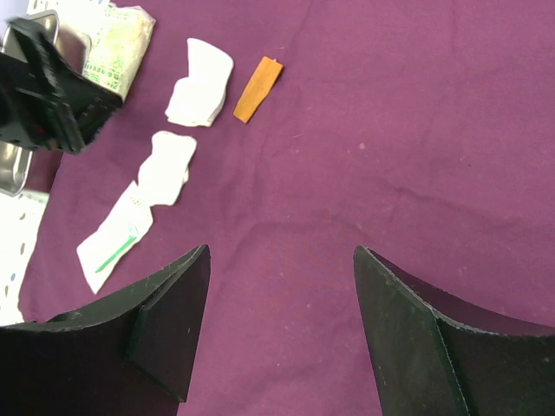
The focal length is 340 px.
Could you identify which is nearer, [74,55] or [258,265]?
[258,265]

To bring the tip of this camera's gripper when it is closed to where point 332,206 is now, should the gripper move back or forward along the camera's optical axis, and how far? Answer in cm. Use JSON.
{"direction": "forward", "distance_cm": 10.0}

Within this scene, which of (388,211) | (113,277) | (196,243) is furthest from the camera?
(113,277)

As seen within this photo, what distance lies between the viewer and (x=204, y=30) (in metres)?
0.34

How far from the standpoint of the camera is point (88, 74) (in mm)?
392

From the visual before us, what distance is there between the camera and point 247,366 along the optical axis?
0.27 m

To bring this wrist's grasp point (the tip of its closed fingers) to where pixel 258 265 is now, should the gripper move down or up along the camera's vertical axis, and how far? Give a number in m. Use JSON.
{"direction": "down", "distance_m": 0.024}

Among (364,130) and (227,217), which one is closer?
(364,130)

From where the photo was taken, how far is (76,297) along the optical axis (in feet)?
1.29

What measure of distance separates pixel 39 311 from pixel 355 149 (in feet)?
1.45

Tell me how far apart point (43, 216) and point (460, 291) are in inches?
19.34

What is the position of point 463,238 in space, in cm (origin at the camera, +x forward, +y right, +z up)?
(20.5, 10.8, -1.5)

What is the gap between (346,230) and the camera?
24.2 centimetres

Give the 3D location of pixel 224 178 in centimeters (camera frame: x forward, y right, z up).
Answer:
(30.3, -5.3, 3.1)

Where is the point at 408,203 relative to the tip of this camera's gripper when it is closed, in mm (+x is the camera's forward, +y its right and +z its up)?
(74, 82, 25)

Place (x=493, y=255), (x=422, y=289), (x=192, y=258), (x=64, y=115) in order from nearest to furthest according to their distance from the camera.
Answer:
(x=422, y=289)
(x=192, y=258)
(x=493, y=255)
(x=64, y=115)

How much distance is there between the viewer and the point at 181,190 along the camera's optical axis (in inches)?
12.92

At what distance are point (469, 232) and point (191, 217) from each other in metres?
0.23

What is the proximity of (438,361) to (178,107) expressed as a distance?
32.2 cm

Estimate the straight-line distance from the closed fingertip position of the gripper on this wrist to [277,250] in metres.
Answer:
0.12

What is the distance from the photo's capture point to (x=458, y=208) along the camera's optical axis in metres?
0.21

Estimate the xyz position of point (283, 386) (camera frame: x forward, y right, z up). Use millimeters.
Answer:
(253, -1, -129)

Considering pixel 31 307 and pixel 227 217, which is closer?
pixel 227 217

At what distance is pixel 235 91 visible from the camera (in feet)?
1.01

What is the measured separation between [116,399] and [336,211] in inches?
7.71

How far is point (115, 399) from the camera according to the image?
0.07 m

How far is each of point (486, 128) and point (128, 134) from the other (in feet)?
1.14
